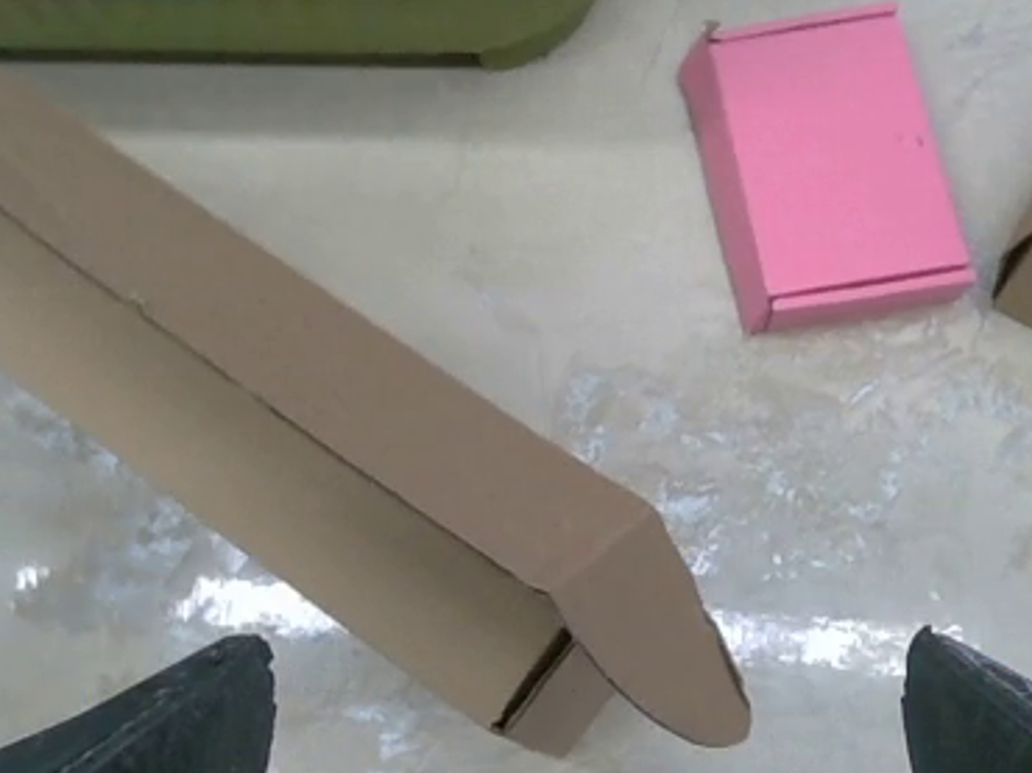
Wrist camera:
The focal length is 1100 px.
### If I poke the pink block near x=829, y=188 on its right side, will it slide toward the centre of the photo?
yes

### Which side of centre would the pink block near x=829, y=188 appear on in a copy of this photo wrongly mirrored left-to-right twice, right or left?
right

